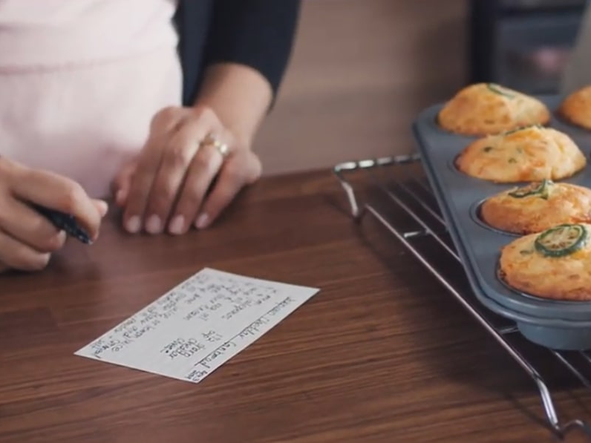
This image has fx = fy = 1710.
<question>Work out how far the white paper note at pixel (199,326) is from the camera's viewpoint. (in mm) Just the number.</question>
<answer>937</answer>
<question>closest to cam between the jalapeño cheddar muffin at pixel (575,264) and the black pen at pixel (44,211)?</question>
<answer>jalapeño cheddar muffin</answer>
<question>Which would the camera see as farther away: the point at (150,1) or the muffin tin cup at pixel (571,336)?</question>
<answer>point at (150,1)</answer>
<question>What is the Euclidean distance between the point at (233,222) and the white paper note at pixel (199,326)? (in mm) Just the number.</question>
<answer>163</answer>
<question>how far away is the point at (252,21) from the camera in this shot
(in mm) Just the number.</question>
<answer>1262</answer>
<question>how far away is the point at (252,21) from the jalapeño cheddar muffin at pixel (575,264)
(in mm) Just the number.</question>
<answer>475</answer>
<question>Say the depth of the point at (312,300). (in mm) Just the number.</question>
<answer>966</answer>
